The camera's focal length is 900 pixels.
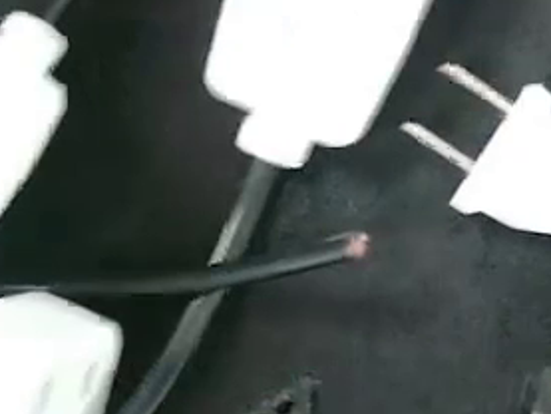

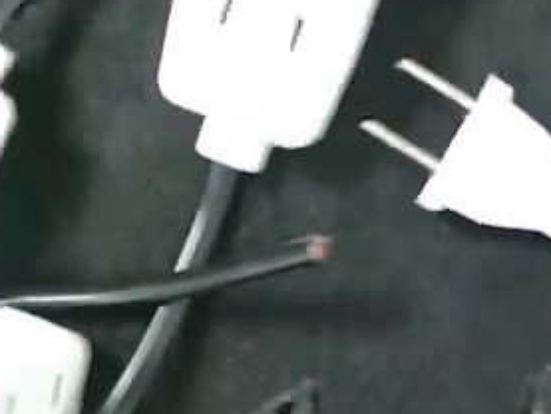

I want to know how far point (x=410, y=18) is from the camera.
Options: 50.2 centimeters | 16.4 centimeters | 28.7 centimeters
16.4 centimeters
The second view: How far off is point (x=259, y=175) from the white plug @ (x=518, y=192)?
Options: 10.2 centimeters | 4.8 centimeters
4.8 centimeters
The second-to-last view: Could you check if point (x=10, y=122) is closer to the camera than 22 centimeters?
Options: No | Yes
Yes
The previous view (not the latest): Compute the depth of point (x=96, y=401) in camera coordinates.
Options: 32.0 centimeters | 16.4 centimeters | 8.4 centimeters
16.4 centimeters
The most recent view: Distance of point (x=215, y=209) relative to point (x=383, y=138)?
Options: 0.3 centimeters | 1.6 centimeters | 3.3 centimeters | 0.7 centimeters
3.3 centimeters
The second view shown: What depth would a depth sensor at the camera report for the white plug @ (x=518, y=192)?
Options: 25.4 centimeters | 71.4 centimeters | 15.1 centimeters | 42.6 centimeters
15.1 centimeters
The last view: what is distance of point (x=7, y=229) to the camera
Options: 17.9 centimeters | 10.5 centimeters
17.9 centimeters
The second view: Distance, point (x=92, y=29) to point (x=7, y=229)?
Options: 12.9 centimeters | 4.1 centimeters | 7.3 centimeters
4.1 centimeters
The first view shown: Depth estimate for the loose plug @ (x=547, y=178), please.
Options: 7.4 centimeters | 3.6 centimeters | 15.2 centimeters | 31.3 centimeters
15.2 centimeters
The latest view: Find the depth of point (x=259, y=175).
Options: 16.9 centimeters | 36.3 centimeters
16.9 centimeters
